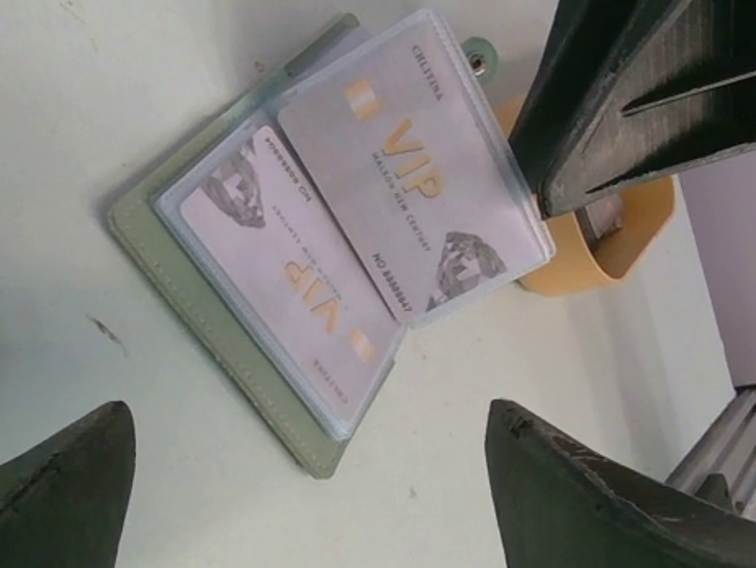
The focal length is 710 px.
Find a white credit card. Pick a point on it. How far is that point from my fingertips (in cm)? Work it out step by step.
Where the fingertips would meet: pixel (308, 418), depth ≈ 14.9 cm
White credit card: pixel (387, 123), depth ≈ 22.1 cm
Forward = object depth - fingertip depth = 22.1 - 14.9 = 7.2 cm
Right of the fingertips ≈ 2.4 cm
Down from the fingertips ≈ -8.4 cm
Distance = √(forward² + right² + down²) = √(7.2² + 2.4² + (-8.4)²) = 11.3 cm
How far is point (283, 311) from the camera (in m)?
0.21
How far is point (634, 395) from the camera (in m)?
0.45
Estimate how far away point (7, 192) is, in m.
0.17
